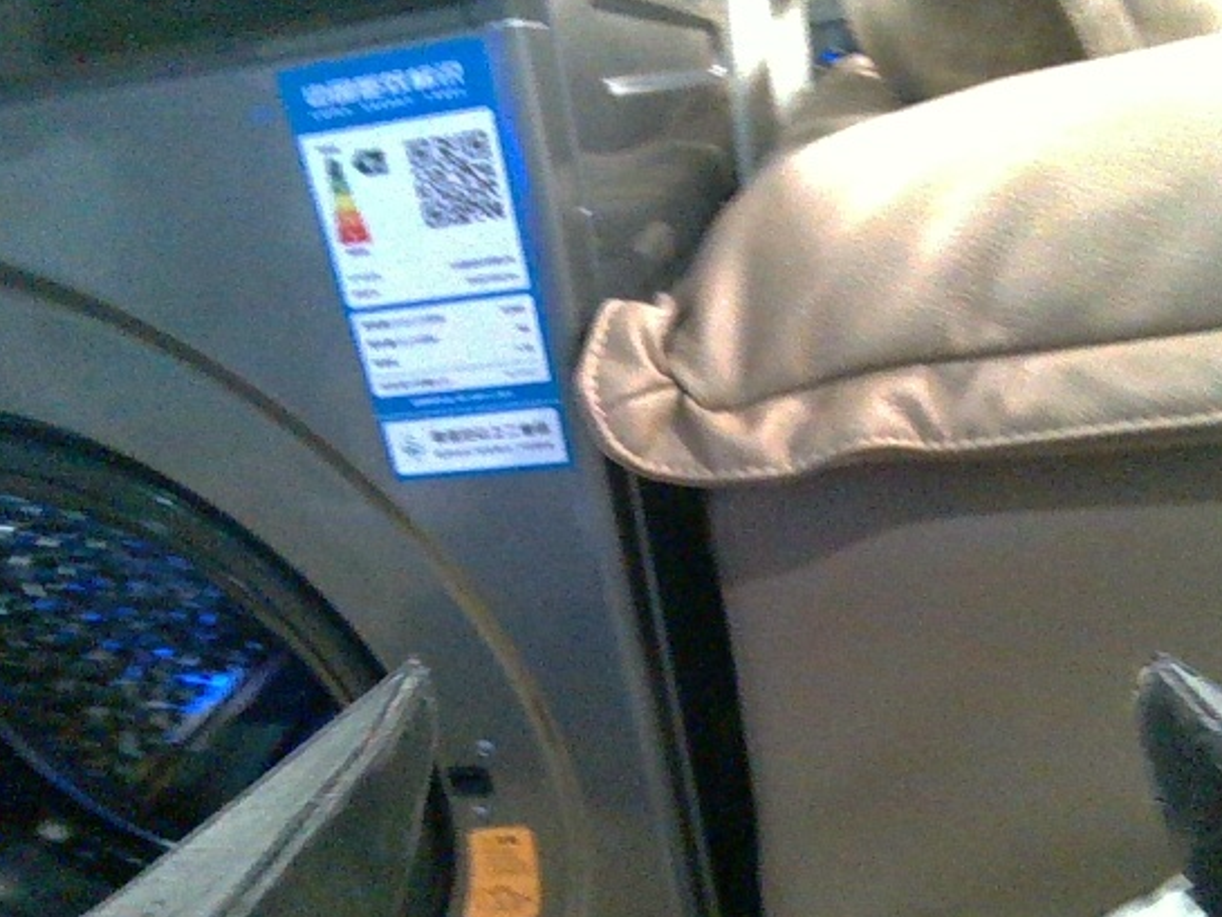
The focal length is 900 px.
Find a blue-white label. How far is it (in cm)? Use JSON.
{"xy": [438, 247], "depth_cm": 26.9}
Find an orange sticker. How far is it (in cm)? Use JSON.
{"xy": [501, 877], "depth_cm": 40.3}
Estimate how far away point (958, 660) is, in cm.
33.3
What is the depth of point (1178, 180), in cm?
25.3
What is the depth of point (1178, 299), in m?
0.250
